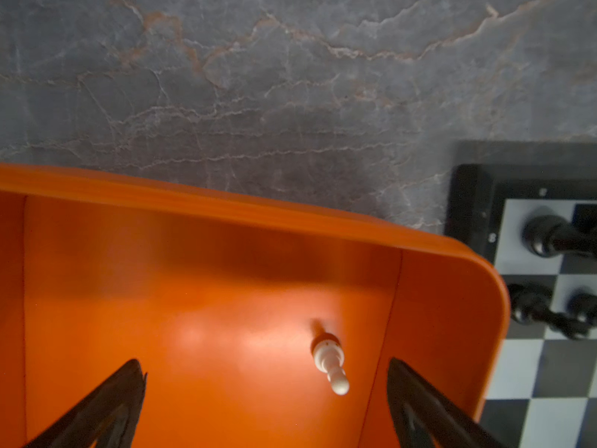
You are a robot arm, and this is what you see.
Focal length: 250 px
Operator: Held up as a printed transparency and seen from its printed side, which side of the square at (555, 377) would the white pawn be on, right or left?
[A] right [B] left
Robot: [B] left
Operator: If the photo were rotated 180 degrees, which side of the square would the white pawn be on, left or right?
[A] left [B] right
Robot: [B] right
